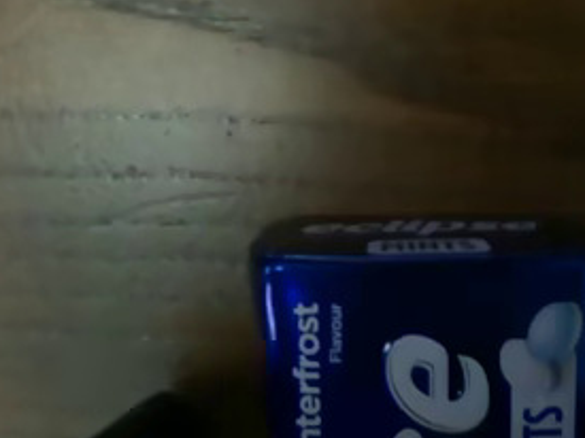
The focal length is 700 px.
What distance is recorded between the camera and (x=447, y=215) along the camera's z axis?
9.5 cm

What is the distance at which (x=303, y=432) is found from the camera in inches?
3.11

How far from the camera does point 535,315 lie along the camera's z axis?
7.3cm

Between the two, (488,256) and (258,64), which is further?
(258,64)

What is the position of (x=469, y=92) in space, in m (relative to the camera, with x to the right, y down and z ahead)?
(0.024, -0.017, 0.092)

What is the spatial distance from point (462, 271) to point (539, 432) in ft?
0.068

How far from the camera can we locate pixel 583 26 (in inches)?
3.49

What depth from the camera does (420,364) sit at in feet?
0.248

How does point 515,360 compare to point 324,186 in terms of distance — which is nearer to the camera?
point 515,360

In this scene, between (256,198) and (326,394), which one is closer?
(326,394)

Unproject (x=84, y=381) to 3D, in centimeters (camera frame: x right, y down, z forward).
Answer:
(-2.9, 2.3, 10.7)

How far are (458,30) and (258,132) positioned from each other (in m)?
0.031

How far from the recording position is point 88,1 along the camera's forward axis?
0.320ft

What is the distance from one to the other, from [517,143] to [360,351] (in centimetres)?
3.8

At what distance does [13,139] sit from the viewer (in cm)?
10.2

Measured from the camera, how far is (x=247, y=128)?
0.097 meters

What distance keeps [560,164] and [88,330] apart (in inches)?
2.78

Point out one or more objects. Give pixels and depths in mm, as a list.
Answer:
- blue mint box (437, 413): 76 mm
